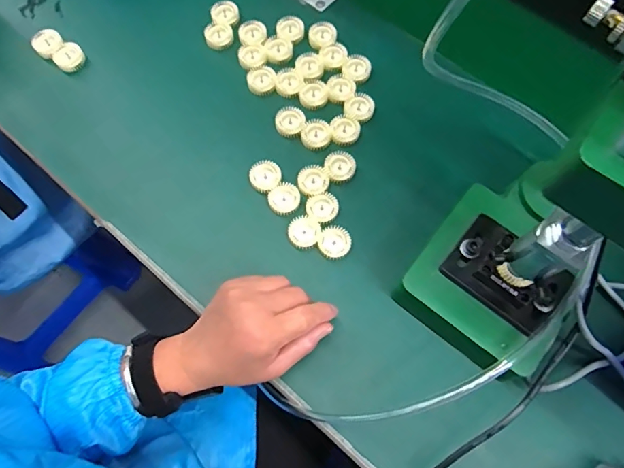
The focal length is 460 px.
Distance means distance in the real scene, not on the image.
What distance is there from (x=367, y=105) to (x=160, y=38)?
0.250 metres

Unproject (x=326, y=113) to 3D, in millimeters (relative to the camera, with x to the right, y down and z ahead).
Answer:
(16, -131, 497)

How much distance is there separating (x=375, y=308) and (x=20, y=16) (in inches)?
21.04

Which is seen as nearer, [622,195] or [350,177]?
[622,195]

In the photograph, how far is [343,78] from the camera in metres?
0.503

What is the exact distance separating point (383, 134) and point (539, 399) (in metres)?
0.292

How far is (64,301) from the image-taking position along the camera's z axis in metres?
1.011

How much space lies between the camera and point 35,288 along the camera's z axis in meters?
1.218

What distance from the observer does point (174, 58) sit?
517mm

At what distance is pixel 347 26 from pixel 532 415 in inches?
17.76

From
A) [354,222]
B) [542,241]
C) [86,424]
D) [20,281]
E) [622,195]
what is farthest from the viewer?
[20,281]

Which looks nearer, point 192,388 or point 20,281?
point 192,388

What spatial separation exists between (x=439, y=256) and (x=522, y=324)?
0.084 m

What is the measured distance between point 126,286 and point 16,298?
1.046 feet

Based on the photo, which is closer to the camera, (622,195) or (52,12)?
(622,195)

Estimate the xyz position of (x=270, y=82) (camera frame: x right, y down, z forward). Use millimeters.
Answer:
(-46, -167, 501)

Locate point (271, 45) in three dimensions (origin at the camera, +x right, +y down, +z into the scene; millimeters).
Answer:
(-47, -214, 518)

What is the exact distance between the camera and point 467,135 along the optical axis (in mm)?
508

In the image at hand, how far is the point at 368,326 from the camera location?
0.425 meters

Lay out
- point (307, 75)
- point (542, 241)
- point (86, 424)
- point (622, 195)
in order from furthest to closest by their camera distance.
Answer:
point (307, 75) > point (86, 424) > point (542, 241) > point (622, 195)

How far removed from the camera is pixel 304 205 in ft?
1.480

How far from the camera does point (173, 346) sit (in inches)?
15.19

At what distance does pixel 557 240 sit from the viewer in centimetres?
29.7
